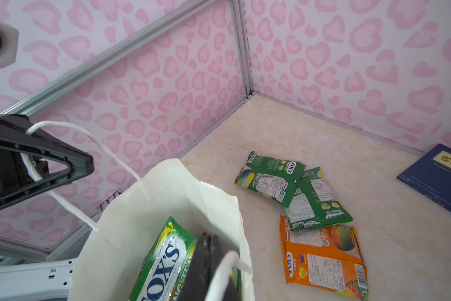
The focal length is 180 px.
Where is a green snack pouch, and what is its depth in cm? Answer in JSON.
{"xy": [270, 176], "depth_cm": 49.6}
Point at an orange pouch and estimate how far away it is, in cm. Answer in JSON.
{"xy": [322, 253], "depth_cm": 36.4}
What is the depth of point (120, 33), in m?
0.489
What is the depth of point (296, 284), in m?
0.368
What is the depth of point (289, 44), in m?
0.586
